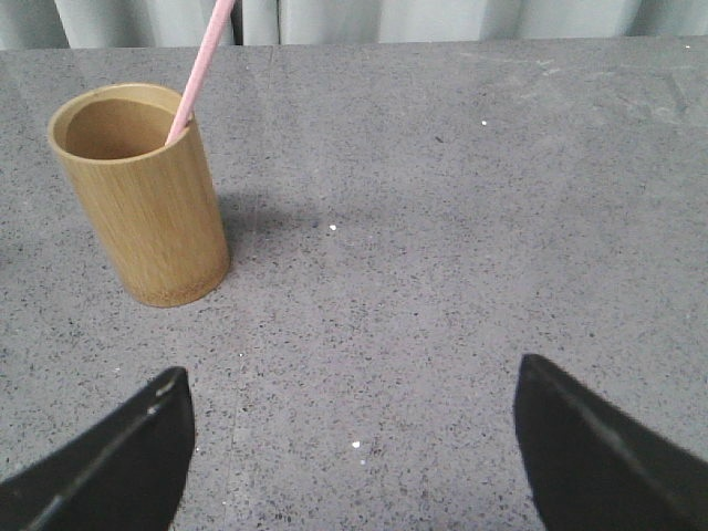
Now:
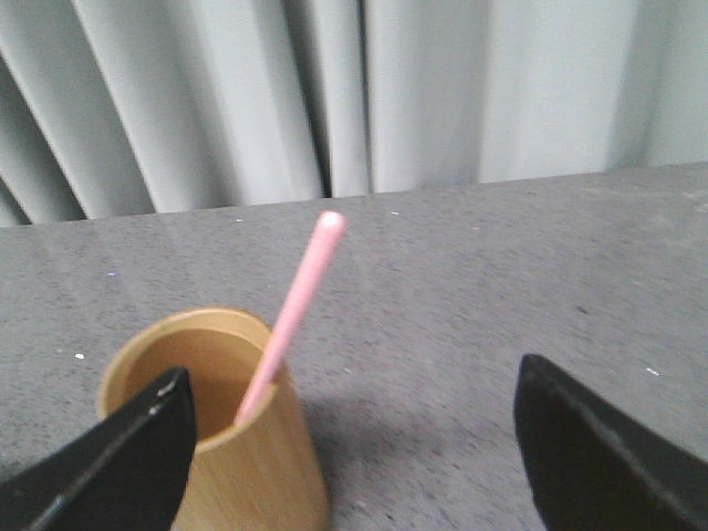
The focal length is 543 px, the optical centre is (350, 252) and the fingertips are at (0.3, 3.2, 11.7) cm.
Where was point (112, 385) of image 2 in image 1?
[56, 131]
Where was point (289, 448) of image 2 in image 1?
[199, 185]
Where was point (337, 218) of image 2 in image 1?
out of view
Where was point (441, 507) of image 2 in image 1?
[313, 257]
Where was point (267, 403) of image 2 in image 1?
[182, 138]
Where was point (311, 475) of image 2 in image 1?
[216, 221]
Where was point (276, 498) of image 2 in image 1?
[188, 220]
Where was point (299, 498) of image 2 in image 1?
[206, 230]
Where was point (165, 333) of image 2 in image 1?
[97, 100]
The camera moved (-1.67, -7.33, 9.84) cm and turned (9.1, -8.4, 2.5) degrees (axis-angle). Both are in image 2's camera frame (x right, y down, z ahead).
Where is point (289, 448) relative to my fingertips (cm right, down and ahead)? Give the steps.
In image 1: (199, 185)
Lens distortion: small
Corrected for the turn = (199, 185) rotated by (-9.1, 8.4, -2.5) degrees = (282, 277)
Shift in y = 277 − 448 = -171 px
Pixels from centre = 277 − 252 = 25 px
Depth = (focal length × move down − pixels from centre × move ahead) / shift = (543 × (-7.33) − 25 × 9.84) / (-171) = (-3980.19 − 246) / (-171) = -4226.19 / (-171) = 24.7 cm
Right of the camera = (x − centre x) × depth / focal length = (289 − 350) × 24.7 / 543 = -2.8 cm
Down from the camera = (y − centre y) × depth / focal length = (448 − 252) × 24.7 / 543 = 8.9 cm
Offset = (right, down, depth) − fingertips = (-2.8, 8.9, 24.7) − (0.3, 3.2, 11.7) = (-3.1, 5.7, 13.0) cm
Is that point where the fingertips would close? no
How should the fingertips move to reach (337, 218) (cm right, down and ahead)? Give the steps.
In image 1: out of view, so can't triangulate
Estimated depth ≈ 17.4 cm
Right of the camera = (x − centre x) × depth / focal length = (337 − 350) × 17.4 / 543 = -0.4 cm
Down from the camera = (y − centre y) × depth / focal length = (218 − 252) × 17.4 / 543 = -1.1 cm
Offset = (right, down, depth) − fingertips = (-0.4, -1.1, 17.4) − (0.3, 3.2, 11.7) = (-0.7, -4.3, 5.7) cm
Is that point where the fingertips would close? no
